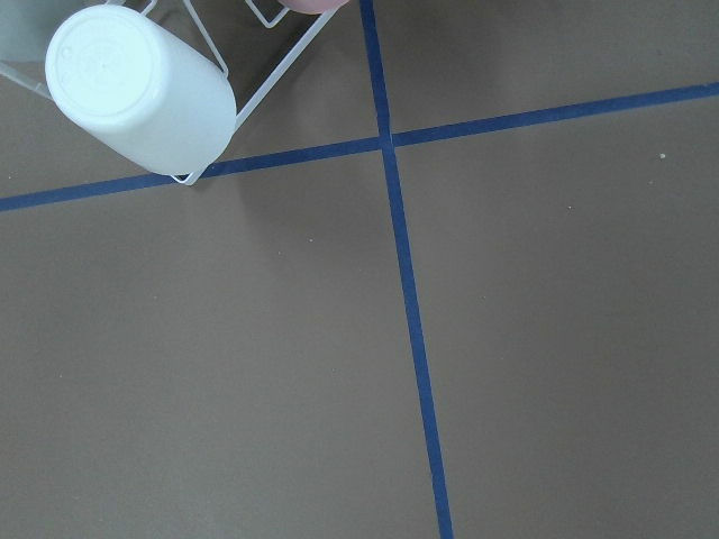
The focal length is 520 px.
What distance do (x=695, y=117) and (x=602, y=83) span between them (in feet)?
0.23

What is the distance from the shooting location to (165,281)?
393mm

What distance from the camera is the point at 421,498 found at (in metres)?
0.39

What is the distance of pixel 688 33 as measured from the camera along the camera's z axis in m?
0.37

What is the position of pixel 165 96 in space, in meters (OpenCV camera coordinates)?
(-0.088, -0.080, 0.236)

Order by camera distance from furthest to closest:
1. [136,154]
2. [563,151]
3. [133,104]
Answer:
[563,151] > [136,154] > [133,104]

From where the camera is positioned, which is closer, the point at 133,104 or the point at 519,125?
the point at 133,104

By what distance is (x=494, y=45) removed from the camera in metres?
0.38

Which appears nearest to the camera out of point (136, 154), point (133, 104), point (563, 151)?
point (133, 104)

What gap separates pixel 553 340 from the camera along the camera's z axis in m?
0.39

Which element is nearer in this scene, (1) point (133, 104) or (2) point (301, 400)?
(1) point (133, 104)

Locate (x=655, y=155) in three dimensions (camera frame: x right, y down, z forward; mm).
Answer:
(214, -85, 378)

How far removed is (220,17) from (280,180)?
12.6 cm

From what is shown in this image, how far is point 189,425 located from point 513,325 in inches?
10.06

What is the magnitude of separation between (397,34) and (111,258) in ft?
0.89

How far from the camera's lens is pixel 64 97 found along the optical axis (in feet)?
0.76

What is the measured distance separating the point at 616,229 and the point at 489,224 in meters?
0.09

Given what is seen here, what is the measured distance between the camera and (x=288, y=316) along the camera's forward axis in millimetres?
391

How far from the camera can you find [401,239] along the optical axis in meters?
0.39

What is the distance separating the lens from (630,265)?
1.252 feet

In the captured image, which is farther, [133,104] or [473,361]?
[473,361]

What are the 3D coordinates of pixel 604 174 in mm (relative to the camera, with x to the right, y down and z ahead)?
(178, -71, 380)

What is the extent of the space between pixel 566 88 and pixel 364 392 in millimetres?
268
